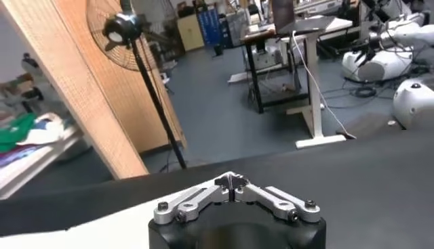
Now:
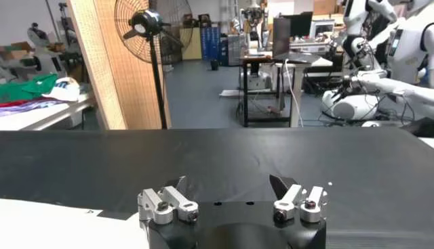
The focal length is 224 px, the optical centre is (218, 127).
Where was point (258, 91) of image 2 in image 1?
[268, 69]
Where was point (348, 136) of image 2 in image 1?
[415, 152]
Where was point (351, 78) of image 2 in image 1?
[380, 35]
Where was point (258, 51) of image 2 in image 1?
[260, 26]
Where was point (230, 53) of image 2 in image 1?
[232, 33]
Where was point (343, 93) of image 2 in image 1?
[369, 54]
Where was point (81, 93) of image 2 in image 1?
[65, 127]
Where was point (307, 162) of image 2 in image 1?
[359, 227]
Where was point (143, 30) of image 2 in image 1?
[119, 38]
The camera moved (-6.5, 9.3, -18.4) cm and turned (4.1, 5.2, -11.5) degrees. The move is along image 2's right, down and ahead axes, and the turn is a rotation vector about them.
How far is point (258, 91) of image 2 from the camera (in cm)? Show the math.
Same point in image 1: (268, 69)
Lens distortion: small
With the camera's turn undone = (268, 69) rotated by (-4.1, -5.2, 11.5) degrees = (255, 95)
Disparity in y = 95 − 91 = 4 px, too small to triangulate
Estimated depth ≈ 346.3 cm
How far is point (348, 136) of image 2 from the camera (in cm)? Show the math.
Same point in image 1: (415, 152)
Lens distortion: small
With the camera's turn undone = (415, 152) rotated by (-4.1, -5.2, 11.5) degrees = (375, 201)
Disparity in y = 201 − 136 = 65 px
Pixels from centre = 201 − 127 = 74 px
Depth = (focal length × move down − pixels from centre × move ahead) ÷ disparity = (224 × 9.3 − 74 × (-18.4)) ÷ 65 = (2083.2 − (-1361.6)) ÷ 65 = 3444.8 ÷ 65 = 53.0 cm
